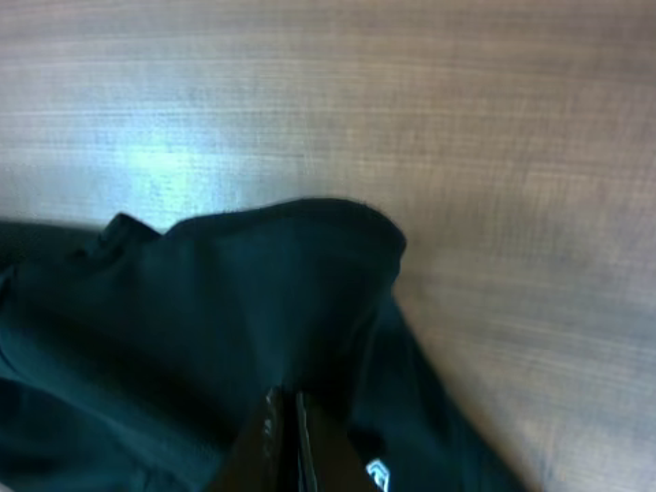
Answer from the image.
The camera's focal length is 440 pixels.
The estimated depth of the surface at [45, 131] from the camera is 11 in.
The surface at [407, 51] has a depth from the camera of 9 in.
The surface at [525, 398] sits 8 in from the camera.
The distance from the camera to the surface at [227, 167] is 10 in.
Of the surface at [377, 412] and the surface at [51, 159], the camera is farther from the surface at [51, 159].
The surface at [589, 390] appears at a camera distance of 8 in.
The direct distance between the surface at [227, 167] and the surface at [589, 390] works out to 8 in.
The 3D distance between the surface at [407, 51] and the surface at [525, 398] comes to 7 in.
